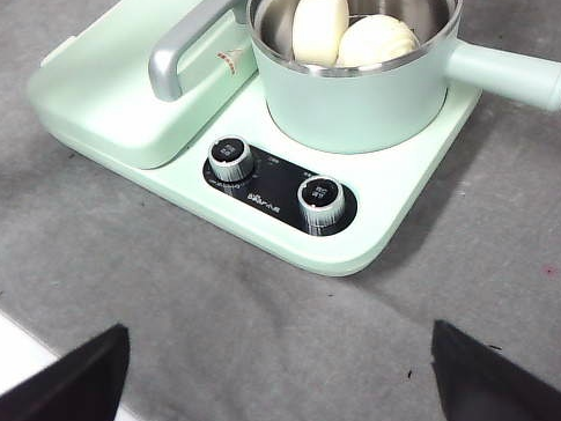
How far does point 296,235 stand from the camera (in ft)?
1.233

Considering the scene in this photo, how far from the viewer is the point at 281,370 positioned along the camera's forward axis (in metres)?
0.377

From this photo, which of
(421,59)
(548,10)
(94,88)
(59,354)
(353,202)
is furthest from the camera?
(548,10)

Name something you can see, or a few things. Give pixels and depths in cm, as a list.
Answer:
- steamer (357,90): 36.1 cm

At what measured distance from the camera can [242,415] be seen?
0.364m

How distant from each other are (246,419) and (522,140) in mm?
333

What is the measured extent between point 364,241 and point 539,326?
0.138m

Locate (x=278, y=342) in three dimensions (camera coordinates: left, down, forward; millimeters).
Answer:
(2, 99, 389)

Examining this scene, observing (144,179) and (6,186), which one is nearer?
(144,179)

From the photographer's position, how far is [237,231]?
0.402m

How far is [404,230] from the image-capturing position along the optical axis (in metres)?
0.430

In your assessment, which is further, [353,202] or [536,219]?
[536,219]

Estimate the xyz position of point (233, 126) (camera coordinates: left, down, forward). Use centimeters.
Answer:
(4.1, -7.3, 45.0)

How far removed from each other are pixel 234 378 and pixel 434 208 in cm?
21.3

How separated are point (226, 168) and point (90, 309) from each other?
6.44 inches

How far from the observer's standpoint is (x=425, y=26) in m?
0.405

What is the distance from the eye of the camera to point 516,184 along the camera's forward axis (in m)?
0.441

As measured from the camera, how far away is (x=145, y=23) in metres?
0.495
